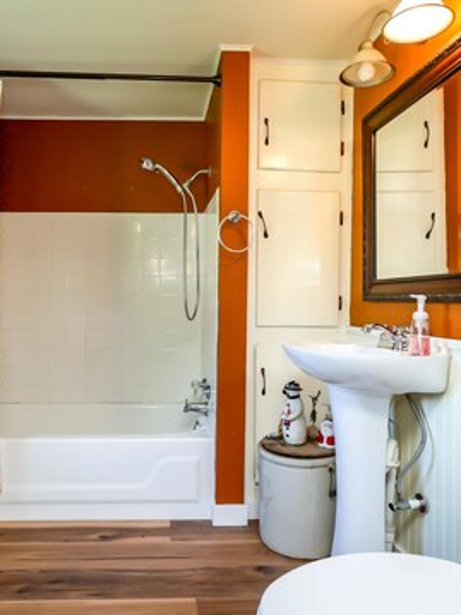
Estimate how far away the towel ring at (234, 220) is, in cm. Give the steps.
Endpoints: (234, 210), (234, 254)
Physical size ≈ 20.9 cm
Size in the image = 254 - 210 = 44 px
Focal length ≈ 450 px
Distance from the camera = focal length * physical size / size in the image = 450 * 20.9 / 44 = 213.8 cm
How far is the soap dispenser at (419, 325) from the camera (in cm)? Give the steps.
Endpoints: (419, 294), (419, 356)
Physical size ≈ 20.4 cm
Size in the image = 356 - 294 = 62 px
Distance from the camera = focal length * physical size / size in the image = 450 * 20.4 / 62 = 148.1 cm
